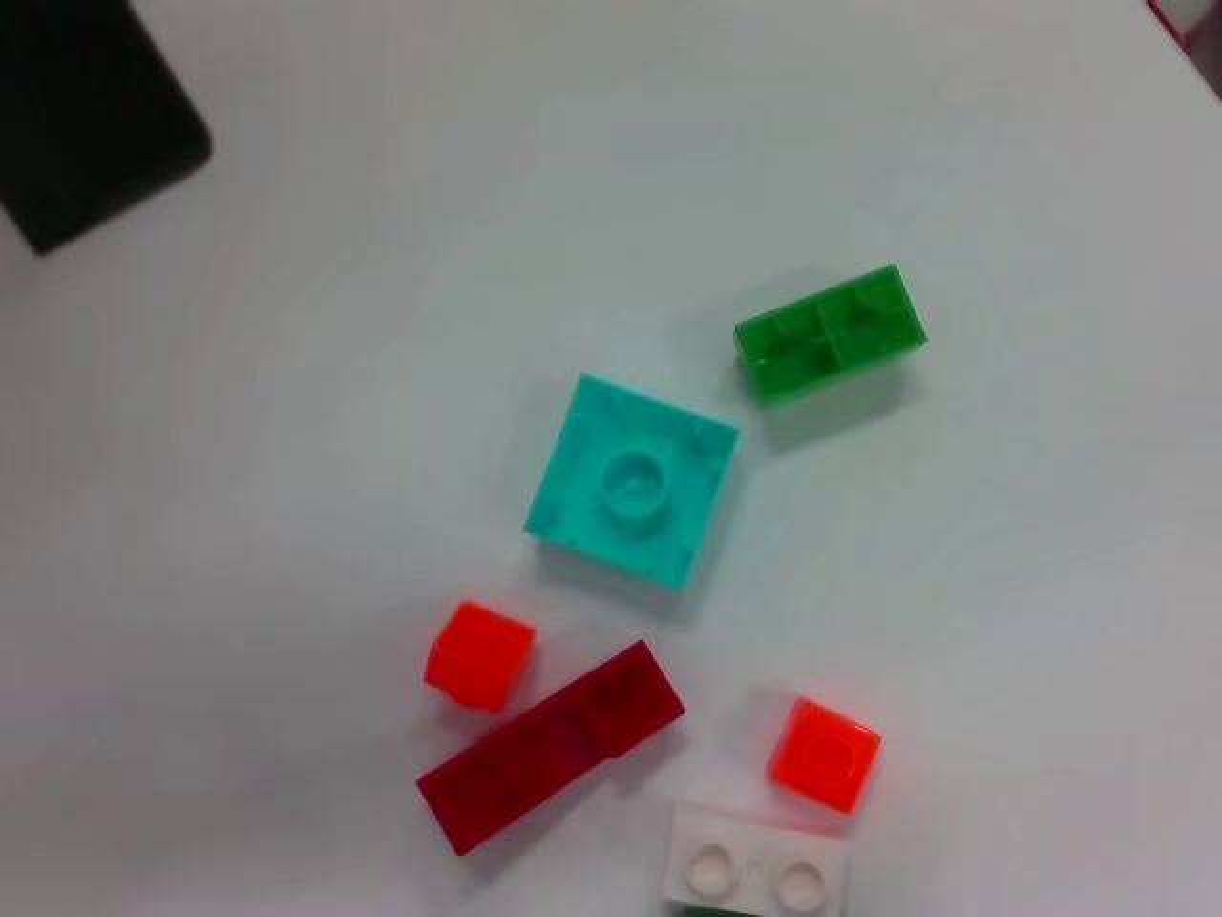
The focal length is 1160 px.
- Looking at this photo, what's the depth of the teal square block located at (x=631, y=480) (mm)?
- 220 millimetres.
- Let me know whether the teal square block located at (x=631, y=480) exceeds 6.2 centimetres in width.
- No.
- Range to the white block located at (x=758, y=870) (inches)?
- 8.2 inches.
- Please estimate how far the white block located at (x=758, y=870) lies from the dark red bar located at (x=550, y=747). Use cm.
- 4.3 centimetres.
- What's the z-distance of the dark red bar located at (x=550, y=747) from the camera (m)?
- 0.213 metres.
